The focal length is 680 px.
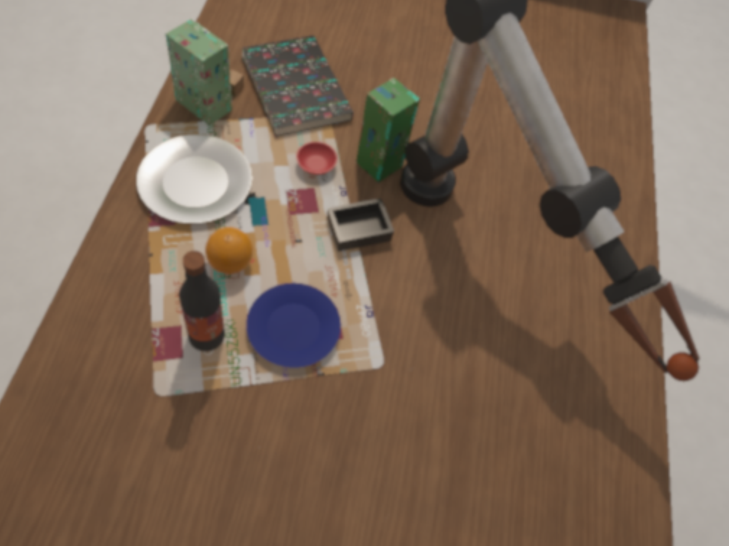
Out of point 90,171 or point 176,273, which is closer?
point 176,273

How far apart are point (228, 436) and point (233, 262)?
0.929 ft

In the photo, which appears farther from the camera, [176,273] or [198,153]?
[198,153]

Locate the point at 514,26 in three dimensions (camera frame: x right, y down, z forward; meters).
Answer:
(0.211, -0.346, 0.963)

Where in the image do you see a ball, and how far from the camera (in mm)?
(682, 367), 981 mm

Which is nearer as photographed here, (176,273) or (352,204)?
(176,273)

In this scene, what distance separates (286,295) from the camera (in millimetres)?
1164

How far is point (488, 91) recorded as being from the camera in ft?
4.92

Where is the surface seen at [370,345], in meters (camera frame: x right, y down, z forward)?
(0.010, 0.122, 1.145)

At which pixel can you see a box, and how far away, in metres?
(199, 71), 1.242 metres

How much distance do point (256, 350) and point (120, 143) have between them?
1.66 metres

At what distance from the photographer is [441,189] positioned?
129.5 centimetres

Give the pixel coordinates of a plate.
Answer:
(194,178)

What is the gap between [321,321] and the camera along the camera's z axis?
1152 millimetres

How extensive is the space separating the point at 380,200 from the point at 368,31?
20.11 inches

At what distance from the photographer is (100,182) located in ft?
7.78

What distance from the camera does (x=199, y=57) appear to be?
3.995ft

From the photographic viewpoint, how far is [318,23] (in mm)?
1553

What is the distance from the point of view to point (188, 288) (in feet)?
3.16

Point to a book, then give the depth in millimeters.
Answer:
(296, 85), 1408 millimeters

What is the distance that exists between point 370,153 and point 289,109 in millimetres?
208
